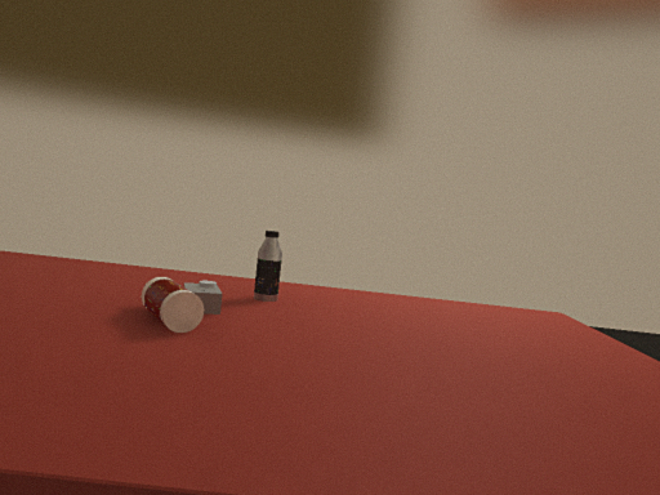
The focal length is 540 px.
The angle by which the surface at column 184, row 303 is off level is 90°.
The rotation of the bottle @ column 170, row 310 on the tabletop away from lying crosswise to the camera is 57°.
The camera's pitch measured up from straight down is 85°.
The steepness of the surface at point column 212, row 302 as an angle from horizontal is 90°.
